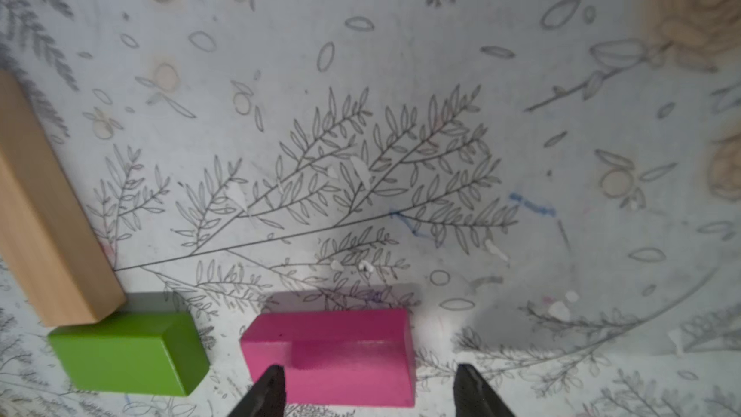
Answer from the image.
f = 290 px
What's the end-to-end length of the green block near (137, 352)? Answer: I'd say 6.3 centimetres.
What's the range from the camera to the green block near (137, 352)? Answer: About 11.5 centimetres from the camera.
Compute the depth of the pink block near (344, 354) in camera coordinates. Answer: 9.5 centimetres.
